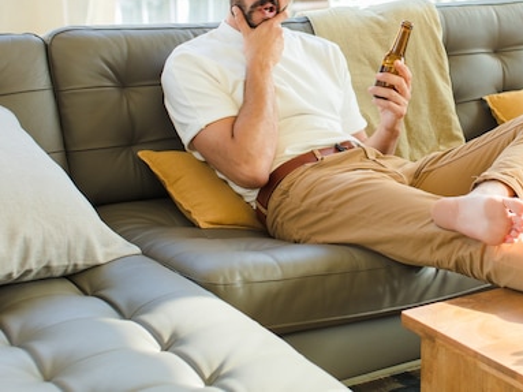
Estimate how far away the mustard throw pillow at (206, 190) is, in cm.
279.9
